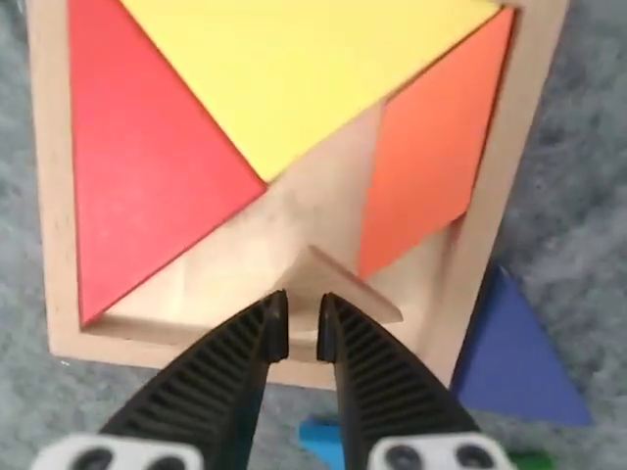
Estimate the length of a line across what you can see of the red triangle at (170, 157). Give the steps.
True span: about 4.3 cm
Endpoints: (73, 162), (240, 155)
Span in pixels = sqrt((240 - 73)^2 + (162 - 155)^2) = 167 px
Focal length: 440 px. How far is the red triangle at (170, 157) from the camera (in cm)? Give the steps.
Depth = focal length * true span / span in pixels = 440 * 4.3 / 167 = 11.3 cm
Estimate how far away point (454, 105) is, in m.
0.110
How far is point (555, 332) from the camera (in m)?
0.139
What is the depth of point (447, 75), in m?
0.107
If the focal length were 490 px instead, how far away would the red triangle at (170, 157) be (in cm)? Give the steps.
Depth = focal length * true span / span in pixels = 490 * 4.3 / 167 = 12.6 cm
